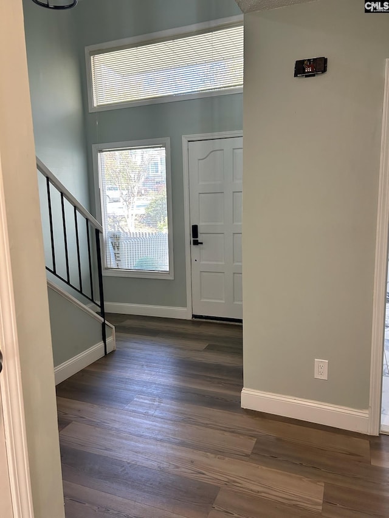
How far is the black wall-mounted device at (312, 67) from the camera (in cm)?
219.3
